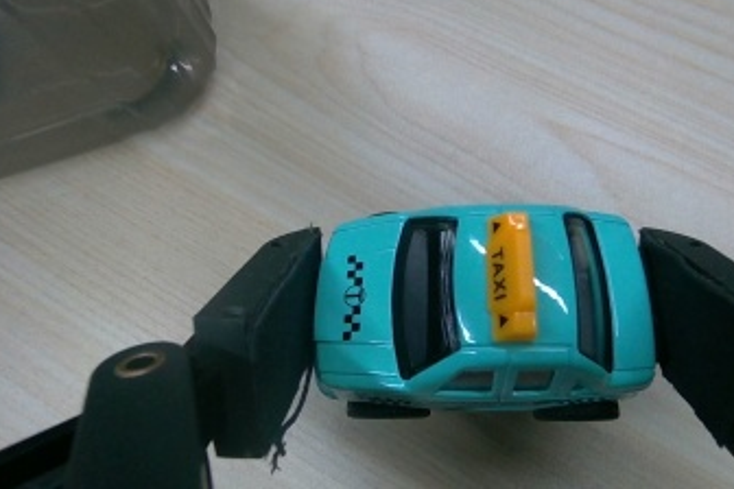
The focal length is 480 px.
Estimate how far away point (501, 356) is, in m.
0.07
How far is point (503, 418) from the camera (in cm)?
12.7
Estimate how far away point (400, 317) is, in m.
0.07
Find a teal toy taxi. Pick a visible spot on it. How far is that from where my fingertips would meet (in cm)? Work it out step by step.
Where the fingertips would meet: pixel (475, 254), depth ~ 11.2 cm
Teal toy taxi: pixel (481, 315), depth ~ 6.7 cm
Forward = object depth - fingertip depth = 6.7 - 11.2 = -4.5 cm
Right of the fingertips ~ -0.3 cm
Down from the fingertips ~ 0.6 cm
Straight-line distance = sqrt(forward**2 + right**2 + down**2) = sqrt((-4.5)**2 + (-0.3)**2 + 0.6**2) = 4.5 cm
